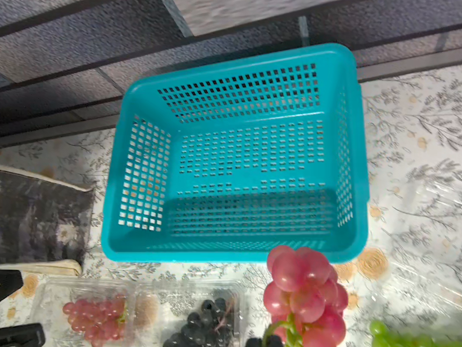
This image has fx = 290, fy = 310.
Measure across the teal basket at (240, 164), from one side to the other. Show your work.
Real size ≈ 26.1 cm
Edges: (235, 60), (235, 261)
Size in the image = 261 - 60 = 201 px
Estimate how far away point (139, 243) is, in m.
0.429
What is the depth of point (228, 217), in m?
0.468
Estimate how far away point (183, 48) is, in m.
0.462
